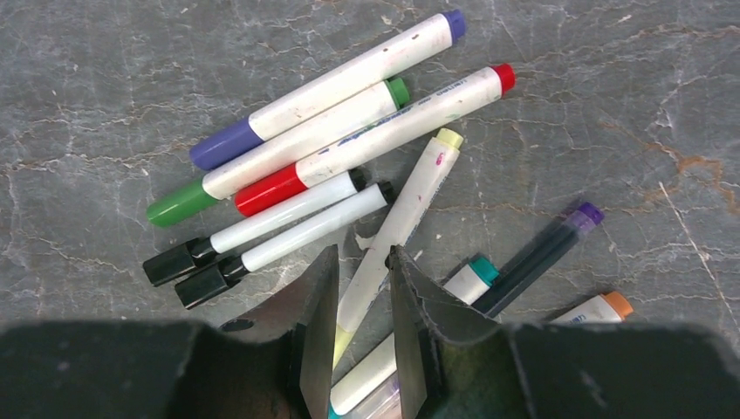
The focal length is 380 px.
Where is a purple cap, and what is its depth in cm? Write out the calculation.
Position in the image: (235, 140)
Edges: (218, 133), (232, 159)
Apparent size = √((232 - 218)² + (159 - 133)²) = 30 px
True size ≈ 1.2 cm
Depth = focal length × true size / apparent size = 380 × 1.2 / 30 = 15.2 cm
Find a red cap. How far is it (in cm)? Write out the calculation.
Position in the image: (281, 185)
Edges: (237, 207), (298, 177)
Apparent size = √((298 - 237)² + (207 - 177)²) = 68 px
True size ≈ 2.9 cm
Depth = focal length × true size / apparent size = 380 × 2.9 / 68 = 16.2 cm
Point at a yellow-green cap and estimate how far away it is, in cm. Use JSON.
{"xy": [445, 135], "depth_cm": 14.9}
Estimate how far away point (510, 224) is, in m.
0.16
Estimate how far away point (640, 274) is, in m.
0.16
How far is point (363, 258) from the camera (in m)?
0.17
